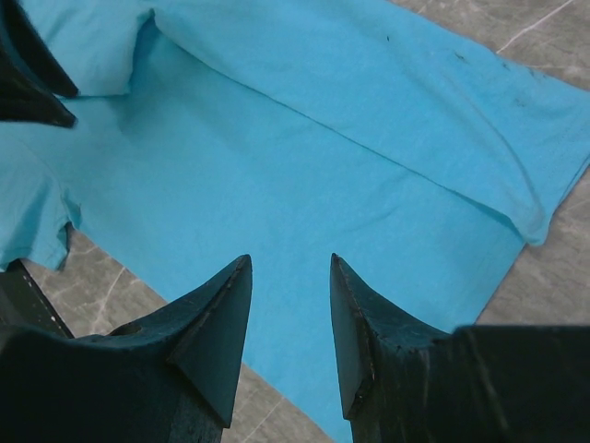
The Euclidean distance from the gripper fingertips to the fabric located at 281,134 is 18.9 centimeters.
